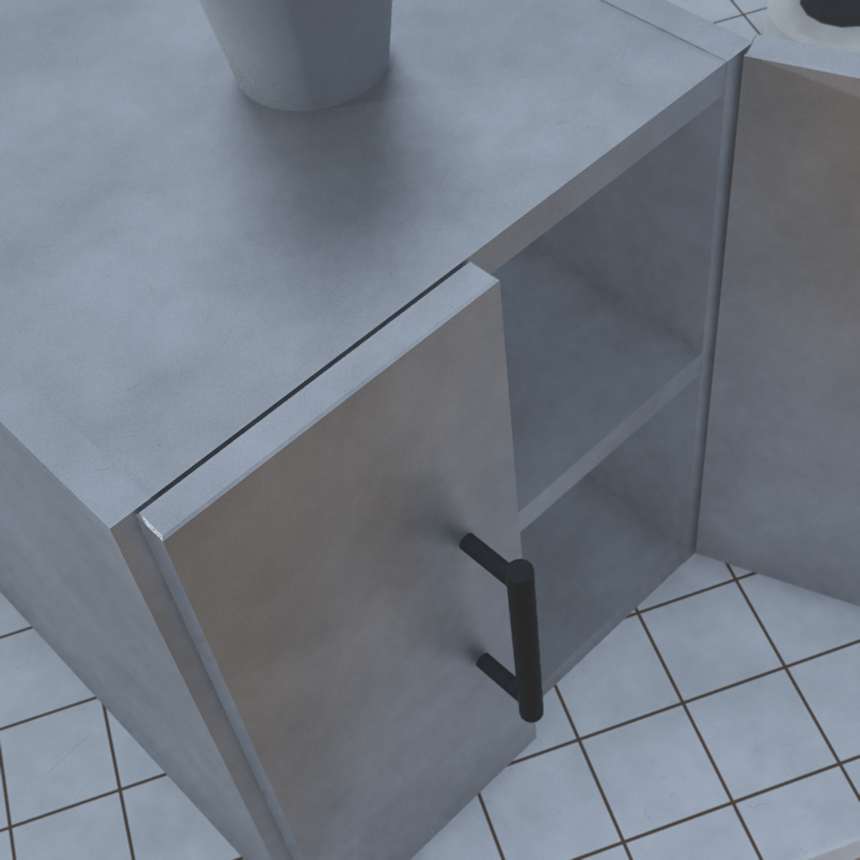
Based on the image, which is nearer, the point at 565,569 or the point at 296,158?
the point at 296,158

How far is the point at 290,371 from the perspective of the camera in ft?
1.448

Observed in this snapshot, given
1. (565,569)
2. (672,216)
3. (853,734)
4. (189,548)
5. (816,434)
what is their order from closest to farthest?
(189,548) → (672,216) → (816,434) → (853,734) → (565,569)

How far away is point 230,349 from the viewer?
1.477 ft

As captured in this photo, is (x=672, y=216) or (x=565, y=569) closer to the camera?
(x=672, y=216)

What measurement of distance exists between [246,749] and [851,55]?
13.70 inches

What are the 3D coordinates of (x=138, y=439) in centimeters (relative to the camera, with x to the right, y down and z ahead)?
(-9.1, 0.3, 43.0)

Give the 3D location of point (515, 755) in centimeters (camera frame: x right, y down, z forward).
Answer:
(4.5, 16.9, 71.7)

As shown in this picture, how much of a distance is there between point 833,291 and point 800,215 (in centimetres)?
4.3

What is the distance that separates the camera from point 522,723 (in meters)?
0.699

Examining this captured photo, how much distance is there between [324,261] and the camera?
471mm

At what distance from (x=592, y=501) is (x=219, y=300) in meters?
0.383

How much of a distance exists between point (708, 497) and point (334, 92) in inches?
13.10

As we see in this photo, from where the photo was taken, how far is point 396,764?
24.21 inches

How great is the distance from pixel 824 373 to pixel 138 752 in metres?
0.409

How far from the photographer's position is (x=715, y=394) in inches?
26.54

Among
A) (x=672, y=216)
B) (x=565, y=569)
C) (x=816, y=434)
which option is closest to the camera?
(x=672, y=216)

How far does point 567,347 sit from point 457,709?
6.98 inches

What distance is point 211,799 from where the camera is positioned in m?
0.647

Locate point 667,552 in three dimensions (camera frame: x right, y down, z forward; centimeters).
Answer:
(13.4, 6.9, 77.3)

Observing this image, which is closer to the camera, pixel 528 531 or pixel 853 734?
pixel 853 734

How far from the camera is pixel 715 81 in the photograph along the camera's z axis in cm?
51.9

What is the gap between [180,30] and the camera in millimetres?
564
